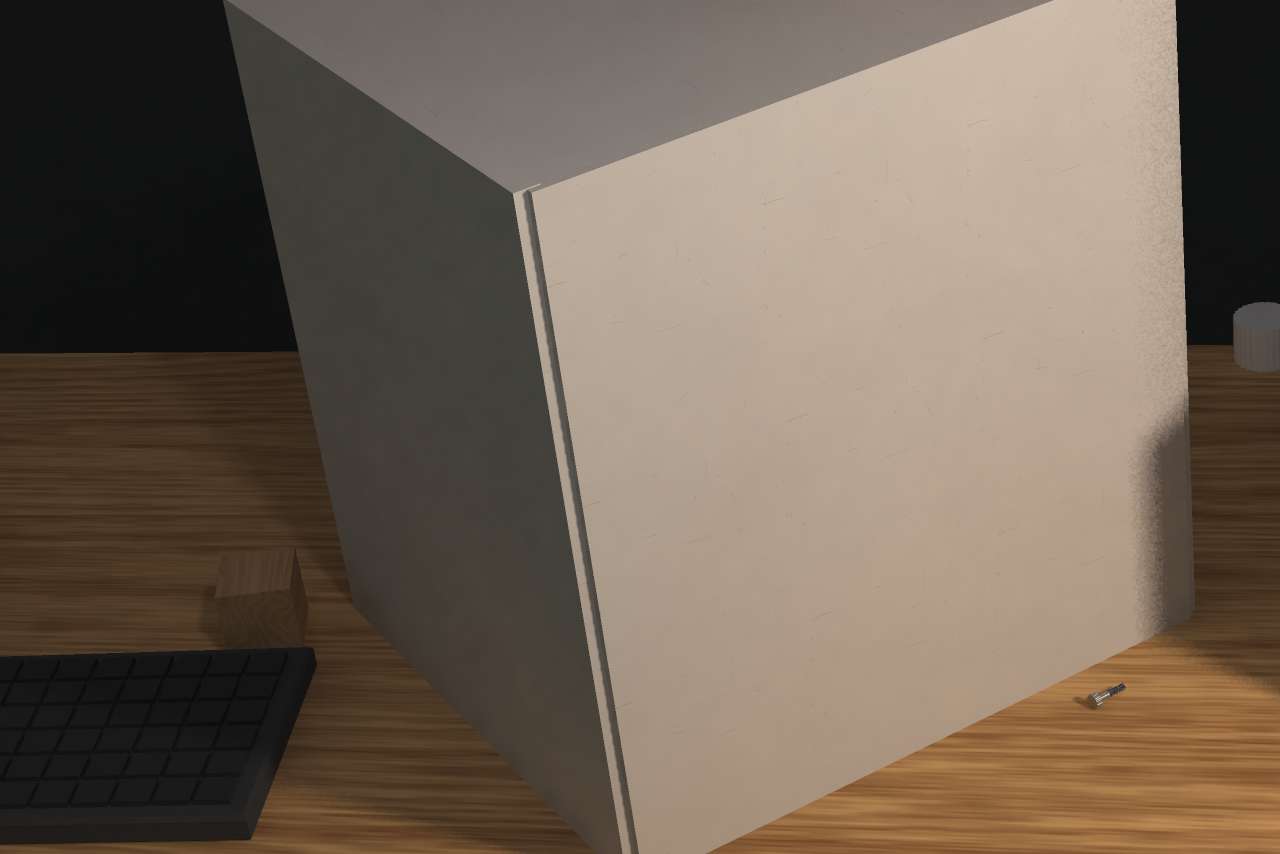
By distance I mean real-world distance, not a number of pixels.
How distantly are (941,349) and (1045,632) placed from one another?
16.7 centimetres

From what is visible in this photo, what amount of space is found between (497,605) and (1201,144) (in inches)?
28.17

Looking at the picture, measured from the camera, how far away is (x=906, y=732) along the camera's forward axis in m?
1.224

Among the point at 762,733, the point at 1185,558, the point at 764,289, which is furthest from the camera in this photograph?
the point at 1185,558

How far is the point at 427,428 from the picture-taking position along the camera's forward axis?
1192 mm

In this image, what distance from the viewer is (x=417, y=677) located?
1.329 metres

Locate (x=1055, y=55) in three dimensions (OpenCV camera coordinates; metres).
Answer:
(0.165, -0.148, 1.117)

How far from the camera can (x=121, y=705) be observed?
1310 mm

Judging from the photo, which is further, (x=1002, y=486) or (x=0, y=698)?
(x=0, y=698)

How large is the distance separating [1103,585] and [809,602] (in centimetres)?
16.2

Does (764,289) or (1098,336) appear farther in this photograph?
(1098,336)

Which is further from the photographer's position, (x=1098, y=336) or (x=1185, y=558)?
(x=1185, y=558)

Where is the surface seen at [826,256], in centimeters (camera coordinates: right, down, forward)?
(7.3, -6.7, 109.7)

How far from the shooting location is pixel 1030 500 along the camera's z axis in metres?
1.207

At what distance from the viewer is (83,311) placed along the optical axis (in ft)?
6.465

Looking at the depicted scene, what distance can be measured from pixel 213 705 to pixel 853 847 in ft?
1.033

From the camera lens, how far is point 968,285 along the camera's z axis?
1141mm

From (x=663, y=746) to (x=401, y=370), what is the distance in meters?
0.195

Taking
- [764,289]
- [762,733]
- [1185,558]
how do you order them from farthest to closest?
[1185,558] > [762,733] > [764,289]

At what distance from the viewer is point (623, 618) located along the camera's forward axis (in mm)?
1115

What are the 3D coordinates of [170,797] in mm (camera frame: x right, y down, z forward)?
(-208, 164, 1243)

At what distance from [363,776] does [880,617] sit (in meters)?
0.252

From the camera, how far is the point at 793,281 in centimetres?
109.3
